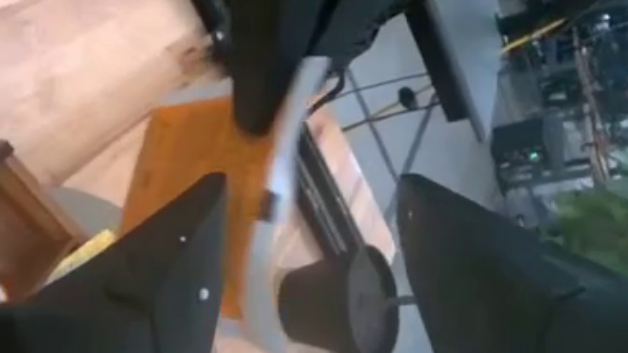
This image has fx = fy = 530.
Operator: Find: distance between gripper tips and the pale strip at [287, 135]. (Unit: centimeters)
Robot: Estimated at 1.7 cm.
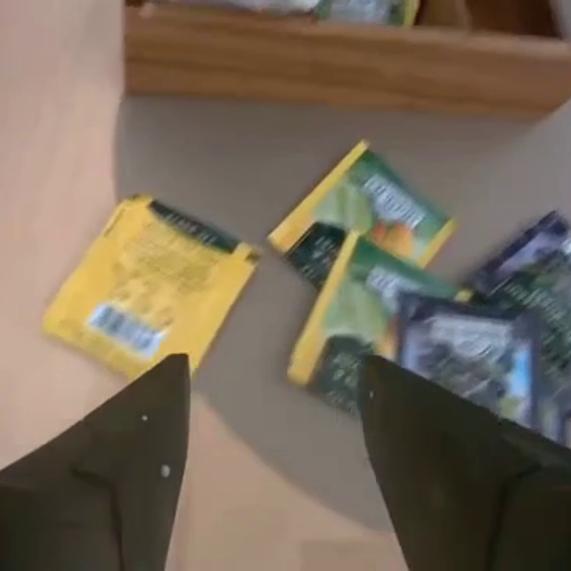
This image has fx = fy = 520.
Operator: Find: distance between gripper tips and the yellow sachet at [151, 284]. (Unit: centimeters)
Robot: Estimated at 11.9 cm.
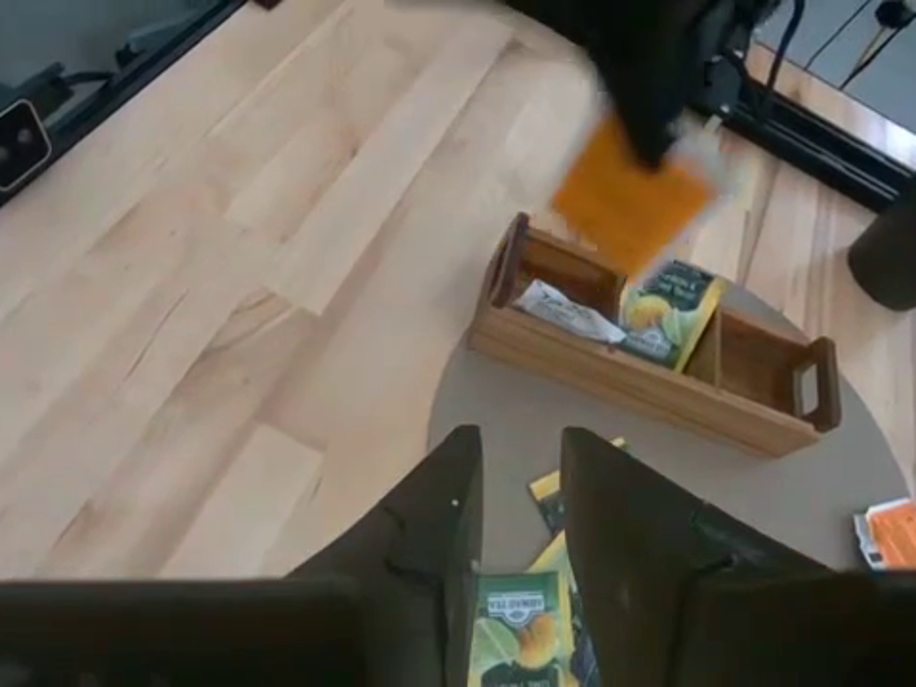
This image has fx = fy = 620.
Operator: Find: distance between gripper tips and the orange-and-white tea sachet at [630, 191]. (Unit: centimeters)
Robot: Estimated at 18.0 cm.
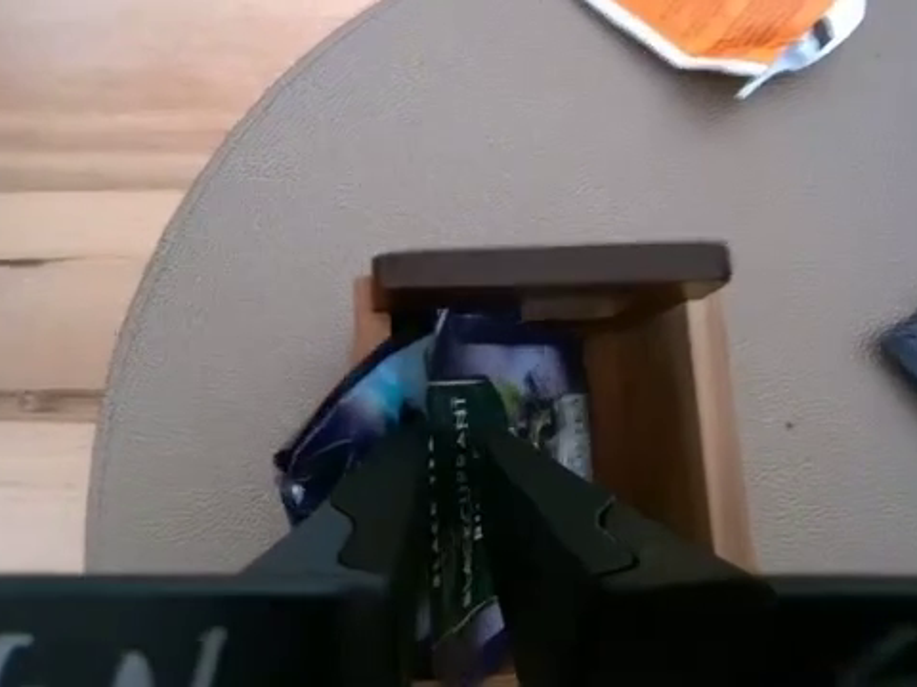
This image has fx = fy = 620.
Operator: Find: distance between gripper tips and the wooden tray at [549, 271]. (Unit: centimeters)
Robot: Estimated at 3.6 cm.
